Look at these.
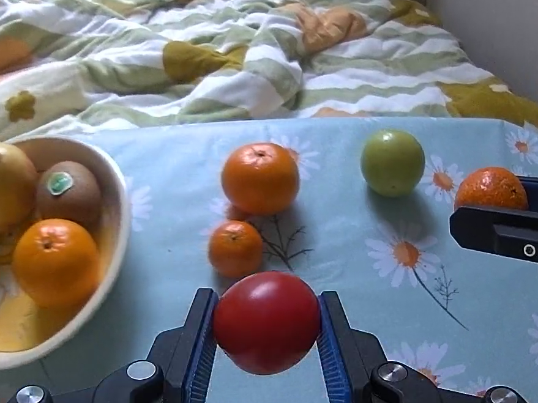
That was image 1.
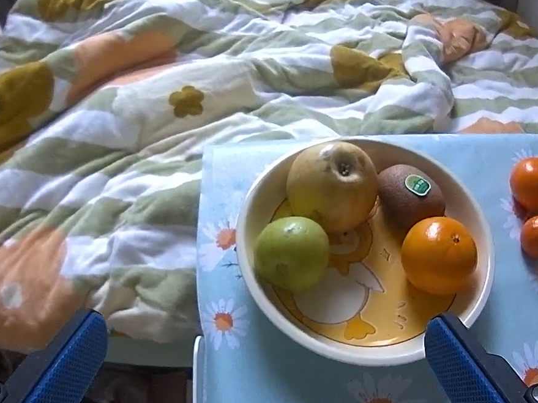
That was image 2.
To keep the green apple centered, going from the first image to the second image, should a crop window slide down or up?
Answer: Down
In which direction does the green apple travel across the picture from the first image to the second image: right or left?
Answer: Left
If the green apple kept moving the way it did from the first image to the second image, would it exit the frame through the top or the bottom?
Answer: The bottom
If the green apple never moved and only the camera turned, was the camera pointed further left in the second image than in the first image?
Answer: No
